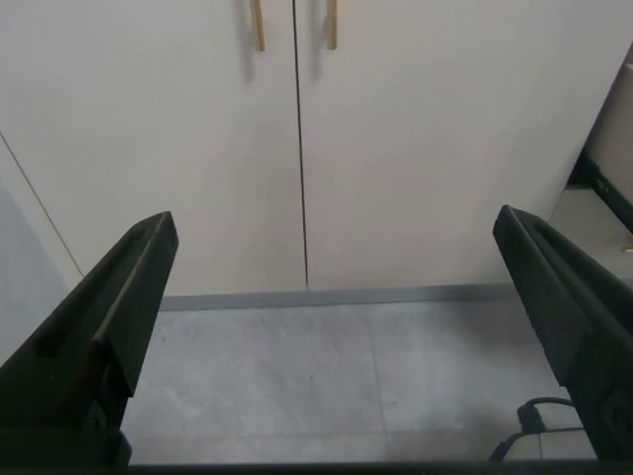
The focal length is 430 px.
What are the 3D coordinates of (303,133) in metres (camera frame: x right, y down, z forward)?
(-0.018, -0.144, 0.594)

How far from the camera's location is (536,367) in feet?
2.748

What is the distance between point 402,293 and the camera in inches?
37.28

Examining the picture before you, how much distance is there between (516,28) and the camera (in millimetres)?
511

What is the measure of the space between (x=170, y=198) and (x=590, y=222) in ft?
2.293

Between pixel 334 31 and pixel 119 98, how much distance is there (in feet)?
0.941

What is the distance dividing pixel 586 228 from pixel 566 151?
18.5 cm

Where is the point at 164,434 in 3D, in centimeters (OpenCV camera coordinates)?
(-27.0, 34.9, 74.2)

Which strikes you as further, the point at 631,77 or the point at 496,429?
the point at 496,429

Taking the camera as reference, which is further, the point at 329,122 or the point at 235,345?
the point at 235,345

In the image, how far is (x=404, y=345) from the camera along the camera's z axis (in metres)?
0.880

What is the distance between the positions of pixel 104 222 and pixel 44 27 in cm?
30.3

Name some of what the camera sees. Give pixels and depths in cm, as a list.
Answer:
- grey floor [280,383]: 81.6 cm

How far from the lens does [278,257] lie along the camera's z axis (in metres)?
0.766

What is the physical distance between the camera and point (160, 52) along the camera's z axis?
510 millimetres

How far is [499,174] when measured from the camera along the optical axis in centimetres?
66.0

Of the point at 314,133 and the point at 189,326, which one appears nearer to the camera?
the point at 314,133

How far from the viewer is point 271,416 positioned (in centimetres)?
77.0
